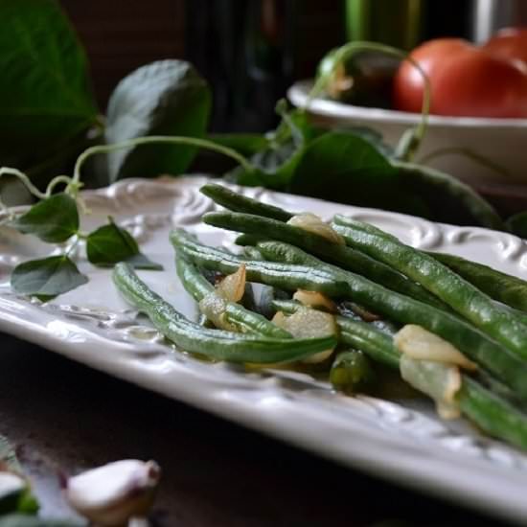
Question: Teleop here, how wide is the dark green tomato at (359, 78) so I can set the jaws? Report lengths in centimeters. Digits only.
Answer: 4.0

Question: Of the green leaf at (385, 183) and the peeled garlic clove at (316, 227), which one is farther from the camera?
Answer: green leaf

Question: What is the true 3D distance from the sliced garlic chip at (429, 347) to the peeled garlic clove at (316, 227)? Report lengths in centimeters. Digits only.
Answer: 8.3

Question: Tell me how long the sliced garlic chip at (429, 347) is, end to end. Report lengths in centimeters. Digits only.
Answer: 2.4

